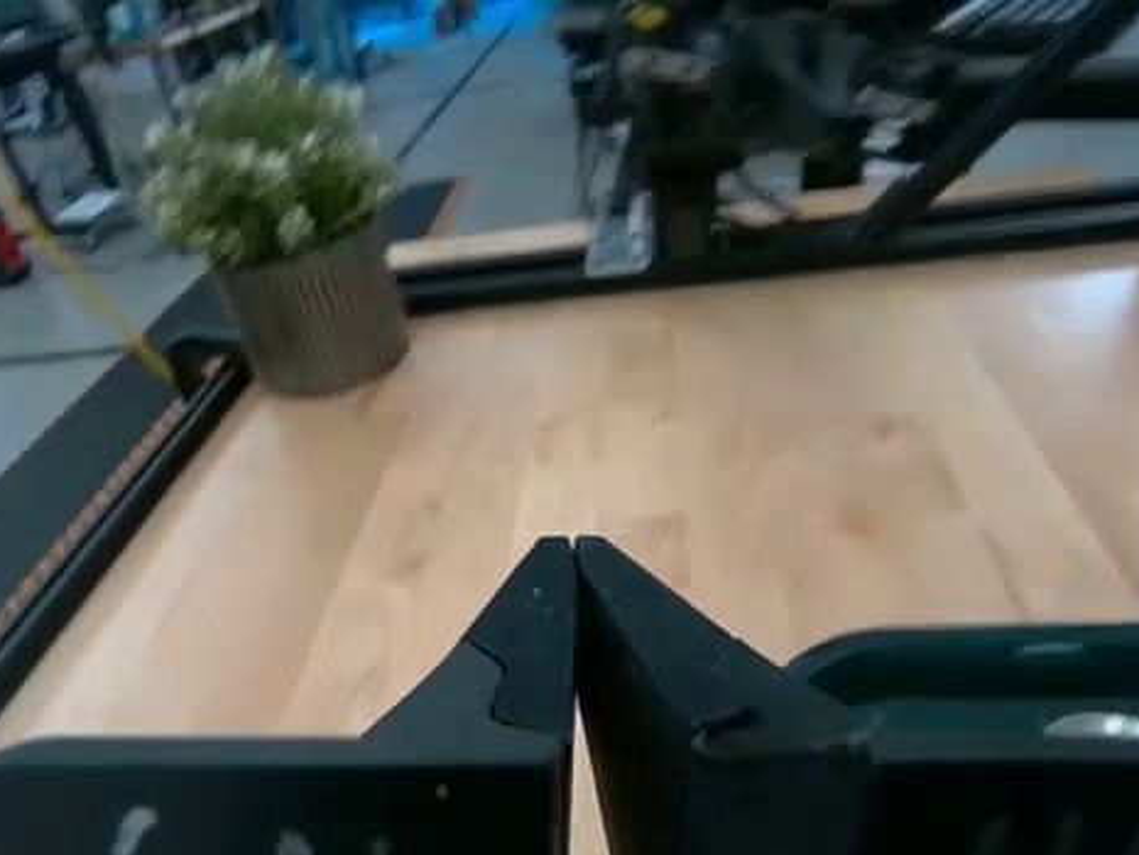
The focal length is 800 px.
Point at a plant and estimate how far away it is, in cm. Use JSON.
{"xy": [275, 175], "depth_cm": 49.8}
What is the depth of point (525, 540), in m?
0.44
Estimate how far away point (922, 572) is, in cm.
36.8
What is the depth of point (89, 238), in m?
4.05
